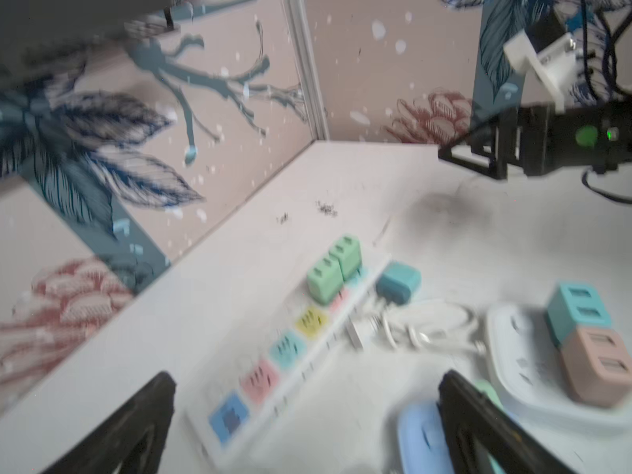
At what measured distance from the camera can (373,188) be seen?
56.2cm

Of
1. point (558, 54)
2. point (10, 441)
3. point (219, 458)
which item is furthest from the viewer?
point (10, 441)

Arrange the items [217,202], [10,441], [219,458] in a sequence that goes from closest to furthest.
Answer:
[219,458] < [10,441] < [217,202]

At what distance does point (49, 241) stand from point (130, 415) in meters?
0.51

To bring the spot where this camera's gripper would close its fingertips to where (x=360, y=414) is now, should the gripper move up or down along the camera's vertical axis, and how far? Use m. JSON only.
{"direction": "down", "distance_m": 0.118}

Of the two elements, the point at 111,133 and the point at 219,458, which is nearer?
the point at 219,458

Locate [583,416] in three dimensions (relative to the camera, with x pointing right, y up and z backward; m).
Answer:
(0.206, -0.129, -0.216)

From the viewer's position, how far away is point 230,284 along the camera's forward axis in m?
0.45

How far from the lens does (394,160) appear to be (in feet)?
2.04

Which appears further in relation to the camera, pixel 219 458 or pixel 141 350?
pixel 141 350

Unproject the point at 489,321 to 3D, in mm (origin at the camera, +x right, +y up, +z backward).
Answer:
(177, -81, -282)

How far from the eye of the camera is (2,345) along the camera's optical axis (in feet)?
1.26

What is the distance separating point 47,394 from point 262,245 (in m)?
0.37

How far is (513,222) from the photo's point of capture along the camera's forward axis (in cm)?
40.8

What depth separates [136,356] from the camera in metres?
0.39

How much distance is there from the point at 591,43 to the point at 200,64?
0.70 metres

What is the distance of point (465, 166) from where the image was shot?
1.013 ft

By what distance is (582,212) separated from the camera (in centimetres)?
39.4

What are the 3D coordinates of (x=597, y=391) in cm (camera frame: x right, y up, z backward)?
(20.2, -10.4, -20.2)

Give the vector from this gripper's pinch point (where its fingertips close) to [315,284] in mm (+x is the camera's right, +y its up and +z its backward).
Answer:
(3, -3, -223)

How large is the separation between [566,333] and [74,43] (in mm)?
548

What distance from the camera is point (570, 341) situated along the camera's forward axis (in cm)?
22.3

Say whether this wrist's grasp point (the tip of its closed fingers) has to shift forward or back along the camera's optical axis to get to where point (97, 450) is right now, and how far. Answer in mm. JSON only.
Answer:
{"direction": "back", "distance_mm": 34}

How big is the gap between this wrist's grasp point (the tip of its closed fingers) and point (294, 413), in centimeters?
23.1

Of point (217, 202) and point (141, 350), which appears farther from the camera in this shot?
point (217, 202)

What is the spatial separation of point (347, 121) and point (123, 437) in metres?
0.83

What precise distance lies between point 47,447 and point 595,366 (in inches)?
21.99
